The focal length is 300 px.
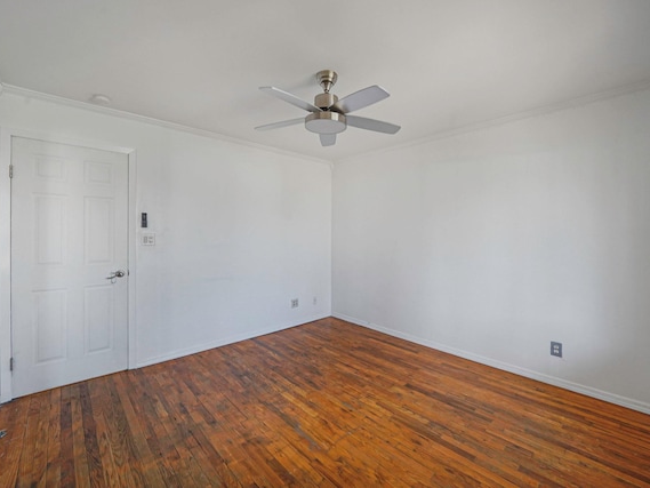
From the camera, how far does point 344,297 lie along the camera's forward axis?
4.74 m

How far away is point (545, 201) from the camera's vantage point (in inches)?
111

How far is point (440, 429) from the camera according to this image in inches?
84.0

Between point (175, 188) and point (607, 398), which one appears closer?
point (607, 398)

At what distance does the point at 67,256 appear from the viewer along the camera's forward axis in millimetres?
2657

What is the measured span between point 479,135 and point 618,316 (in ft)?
6.64

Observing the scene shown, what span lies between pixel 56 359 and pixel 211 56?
2.82 meters

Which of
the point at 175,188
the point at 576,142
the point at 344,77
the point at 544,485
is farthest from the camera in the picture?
the point at 175,188

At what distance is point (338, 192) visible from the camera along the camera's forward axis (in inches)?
189

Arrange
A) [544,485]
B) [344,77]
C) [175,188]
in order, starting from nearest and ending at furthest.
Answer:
[544,485] < [344,77] < [175,188]

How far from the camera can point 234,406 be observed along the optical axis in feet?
7.86

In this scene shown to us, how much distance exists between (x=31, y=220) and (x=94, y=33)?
5.40ft

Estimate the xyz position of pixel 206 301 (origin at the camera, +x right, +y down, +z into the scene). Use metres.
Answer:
(-1.38, 0.66, 3.51)

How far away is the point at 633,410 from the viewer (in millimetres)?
2396

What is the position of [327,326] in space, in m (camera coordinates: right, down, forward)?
(0.03, 1.20, 4.43)

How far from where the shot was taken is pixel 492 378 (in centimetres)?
290

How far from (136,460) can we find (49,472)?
1.46ft

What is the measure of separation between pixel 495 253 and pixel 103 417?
3.70 metres

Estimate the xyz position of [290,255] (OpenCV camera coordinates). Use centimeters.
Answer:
(-49, 17, 436)

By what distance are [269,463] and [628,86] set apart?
3.72 metres

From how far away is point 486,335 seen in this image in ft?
10.6

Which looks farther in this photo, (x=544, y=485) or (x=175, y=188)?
(x=175, y=188)

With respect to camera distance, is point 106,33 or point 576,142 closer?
point 106,33
